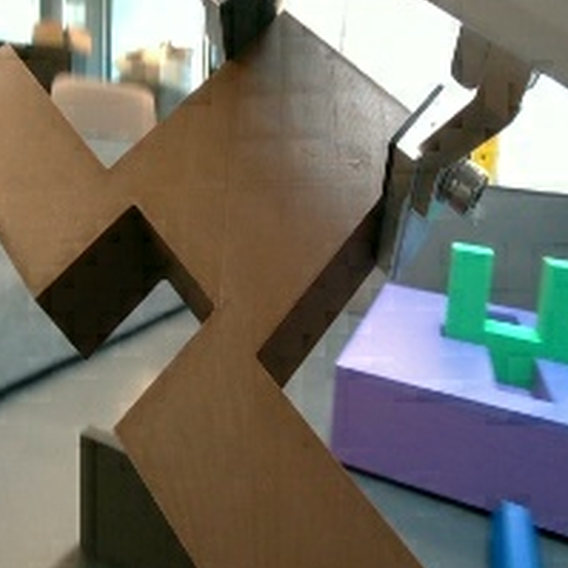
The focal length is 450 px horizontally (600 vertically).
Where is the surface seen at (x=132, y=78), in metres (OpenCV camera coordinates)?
(-0.821, -0.839, 2.403)

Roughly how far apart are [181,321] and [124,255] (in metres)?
0.398

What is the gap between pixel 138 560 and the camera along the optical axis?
0.201m

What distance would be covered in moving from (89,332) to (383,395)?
201 millimetres

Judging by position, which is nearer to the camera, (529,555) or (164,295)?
(529,555)

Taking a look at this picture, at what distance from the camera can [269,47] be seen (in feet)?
0.434

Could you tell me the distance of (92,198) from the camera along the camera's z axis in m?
0.114

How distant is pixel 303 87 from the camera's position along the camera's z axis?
0.126 meters

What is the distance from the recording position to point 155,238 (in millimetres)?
115

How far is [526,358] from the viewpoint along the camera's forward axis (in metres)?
0.339

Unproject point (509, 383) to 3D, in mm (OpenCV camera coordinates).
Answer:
(177, 59, 345)

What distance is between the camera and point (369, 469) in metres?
0.291

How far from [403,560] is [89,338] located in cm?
9.1

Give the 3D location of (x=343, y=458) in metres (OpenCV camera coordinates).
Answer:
(0.040, 0.086, 0.296)

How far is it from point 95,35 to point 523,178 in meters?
2.175

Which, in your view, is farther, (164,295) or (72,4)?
(72,4)

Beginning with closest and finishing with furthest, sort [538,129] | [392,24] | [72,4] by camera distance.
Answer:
1. [538,129]
2. [392,24]
3. [72,4]

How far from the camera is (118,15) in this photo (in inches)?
91.95

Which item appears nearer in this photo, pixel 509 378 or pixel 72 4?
pixel 509 378

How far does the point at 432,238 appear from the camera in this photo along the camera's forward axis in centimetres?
55.9

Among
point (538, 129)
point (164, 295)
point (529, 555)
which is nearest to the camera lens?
point (529, 555)

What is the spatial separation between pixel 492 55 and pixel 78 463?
279mm

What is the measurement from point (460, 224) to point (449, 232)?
0.016 meters
